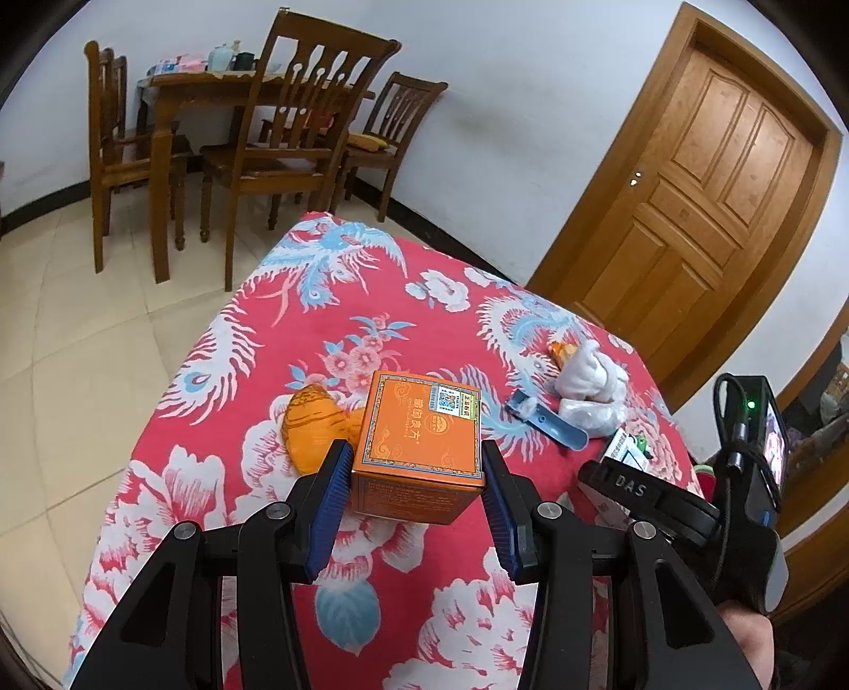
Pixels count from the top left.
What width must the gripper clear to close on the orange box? approximately 41 mm
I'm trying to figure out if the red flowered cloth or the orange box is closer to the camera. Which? the orange box
